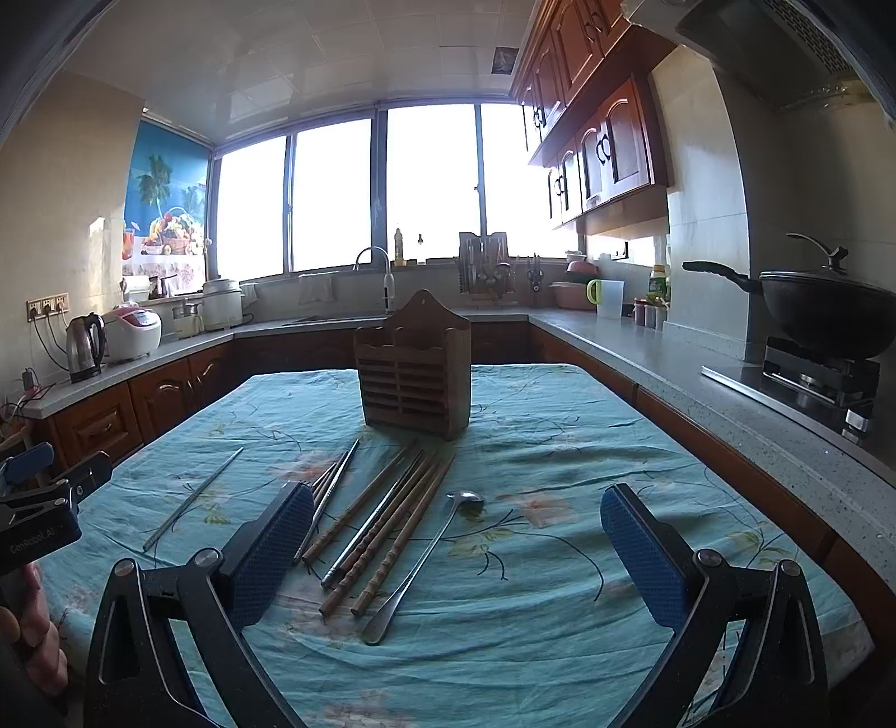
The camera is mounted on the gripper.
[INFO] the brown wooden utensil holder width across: 159 mm
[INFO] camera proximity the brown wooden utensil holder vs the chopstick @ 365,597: the chopstick
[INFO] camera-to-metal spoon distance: 168 mm
